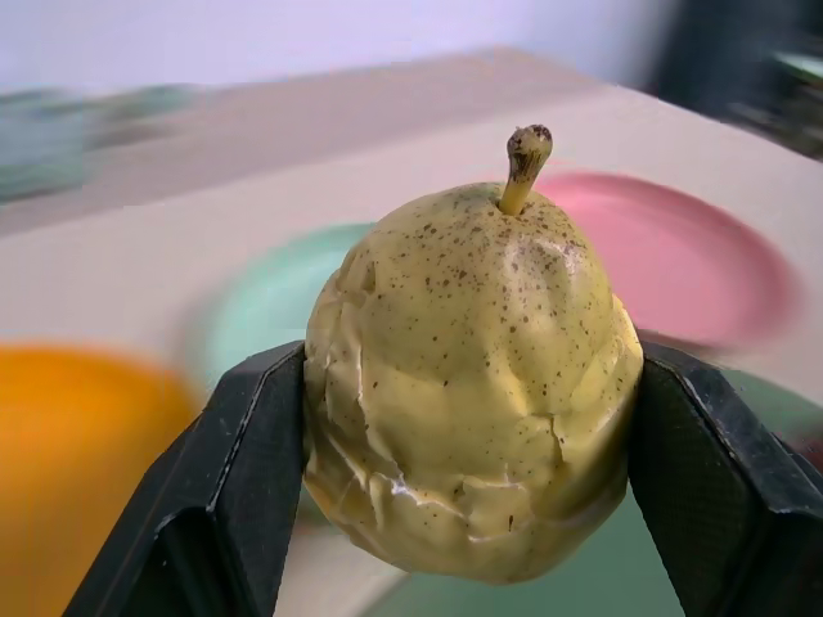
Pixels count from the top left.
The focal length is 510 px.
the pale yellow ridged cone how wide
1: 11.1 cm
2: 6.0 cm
2
